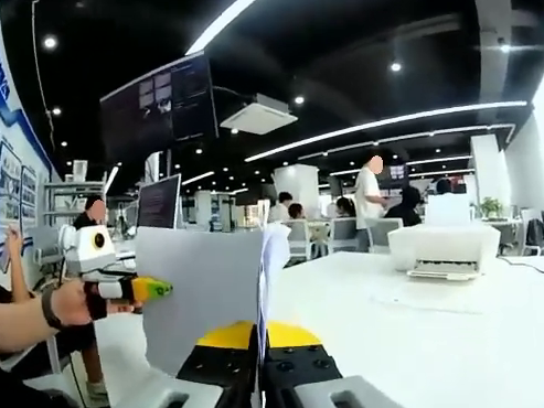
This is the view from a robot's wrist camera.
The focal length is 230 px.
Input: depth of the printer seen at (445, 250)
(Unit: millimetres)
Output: I'd say 615 mm.
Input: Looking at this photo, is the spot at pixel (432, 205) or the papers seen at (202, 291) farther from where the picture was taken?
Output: Farther: the spot at pixel (432, 205)
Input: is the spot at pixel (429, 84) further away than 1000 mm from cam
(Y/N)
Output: Y
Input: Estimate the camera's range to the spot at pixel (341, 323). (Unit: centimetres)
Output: Its depth is about 41.1 cm.
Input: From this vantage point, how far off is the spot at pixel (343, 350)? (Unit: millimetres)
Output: Approximately 312 mm.
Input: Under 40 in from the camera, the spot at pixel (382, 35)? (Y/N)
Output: N
